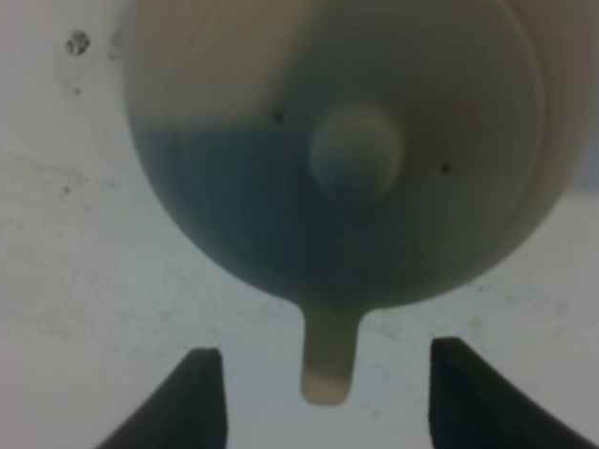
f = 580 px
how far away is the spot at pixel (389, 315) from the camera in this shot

0.184 m

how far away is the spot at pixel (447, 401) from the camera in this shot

0.105 m

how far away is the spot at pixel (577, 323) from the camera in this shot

0.180 m

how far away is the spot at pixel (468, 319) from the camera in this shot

0.183 m

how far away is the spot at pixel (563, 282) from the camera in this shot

0.175 m

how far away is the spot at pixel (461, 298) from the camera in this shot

0.180 m

